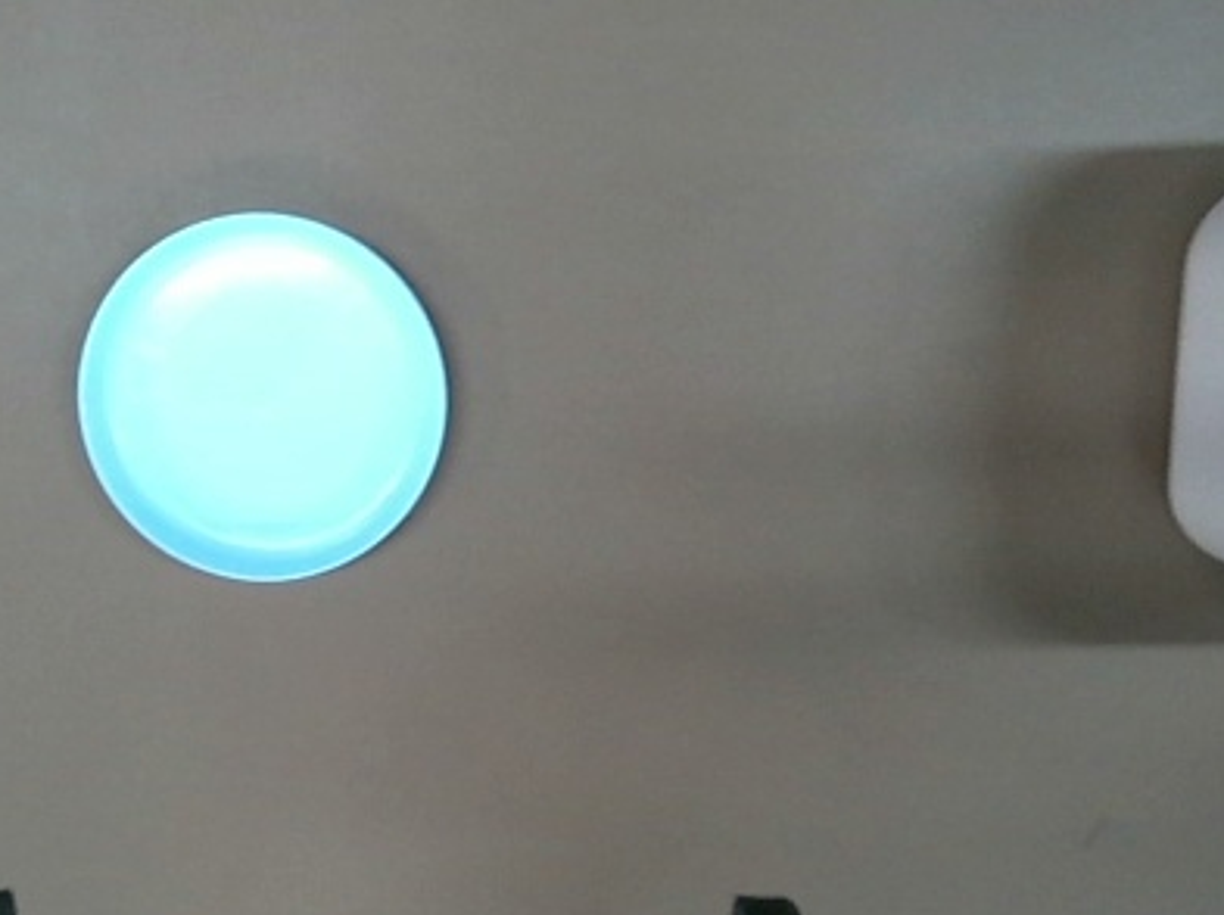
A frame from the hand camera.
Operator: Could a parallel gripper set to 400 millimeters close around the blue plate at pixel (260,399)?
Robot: yes
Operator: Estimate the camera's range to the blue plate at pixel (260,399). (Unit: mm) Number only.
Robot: 619
